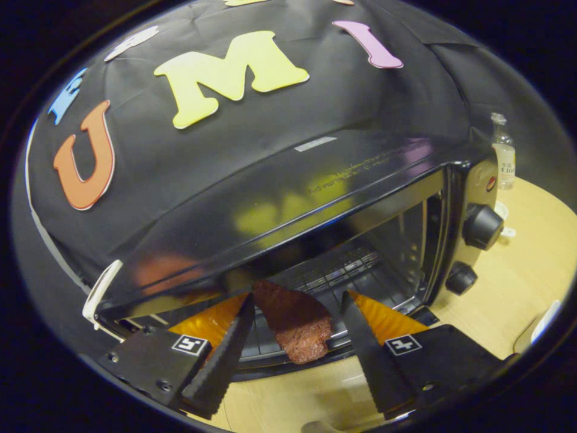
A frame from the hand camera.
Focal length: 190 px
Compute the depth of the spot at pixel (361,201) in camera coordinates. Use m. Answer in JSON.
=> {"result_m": 0.072}
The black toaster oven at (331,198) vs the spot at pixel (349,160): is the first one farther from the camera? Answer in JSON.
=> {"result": false}
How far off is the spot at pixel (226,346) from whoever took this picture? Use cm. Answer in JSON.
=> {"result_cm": 7.5}
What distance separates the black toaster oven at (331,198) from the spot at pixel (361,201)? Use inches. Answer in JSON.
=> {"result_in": 0.6}
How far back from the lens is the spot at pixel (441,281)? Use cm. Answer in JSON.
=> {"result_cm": 11.5}
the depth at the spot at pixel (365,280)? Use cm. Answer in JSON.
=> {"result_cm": 19.4}
